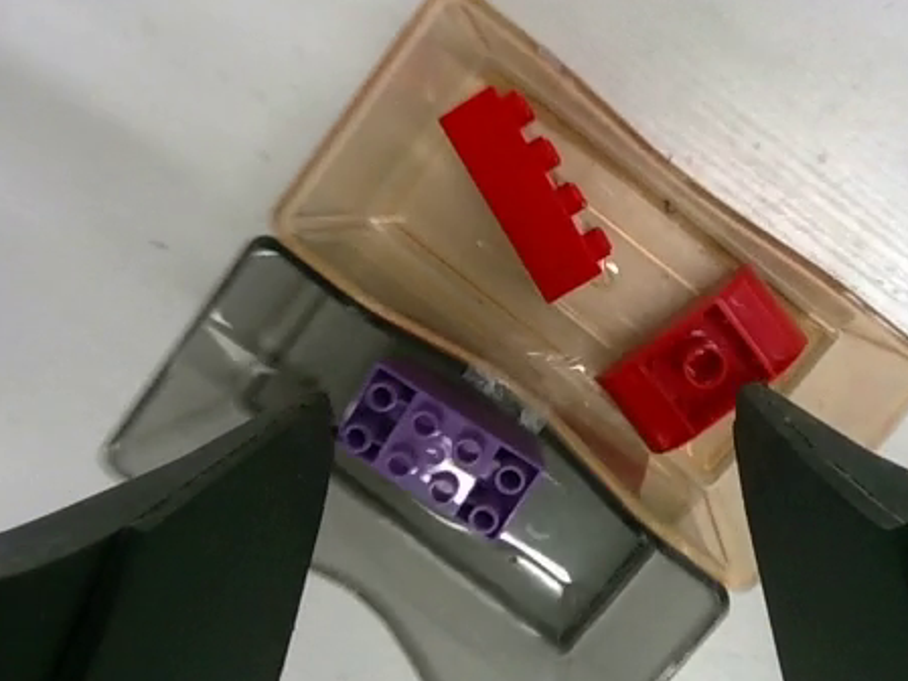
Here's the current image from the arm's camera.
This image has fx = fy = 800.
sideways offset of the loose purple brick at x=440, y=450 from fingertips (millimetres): left by 32
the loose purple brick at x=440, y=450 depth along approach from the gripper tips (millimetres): 45
